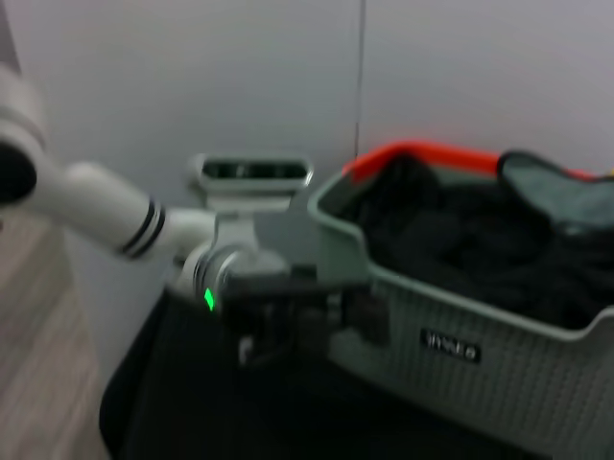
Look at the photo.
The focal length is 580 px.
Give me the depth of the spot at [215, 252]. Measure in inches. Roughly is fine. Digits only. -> 19
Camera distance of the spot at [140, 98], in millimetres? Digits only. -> 725
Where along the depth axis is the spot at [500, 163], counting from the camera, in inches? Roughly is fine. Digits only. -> 28
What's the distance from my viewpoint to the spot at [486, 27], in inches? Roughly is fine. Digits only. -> 27
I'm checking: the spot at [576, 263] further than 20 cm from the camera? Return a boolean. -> true
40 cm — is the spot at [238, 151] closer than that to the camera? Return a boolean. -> false
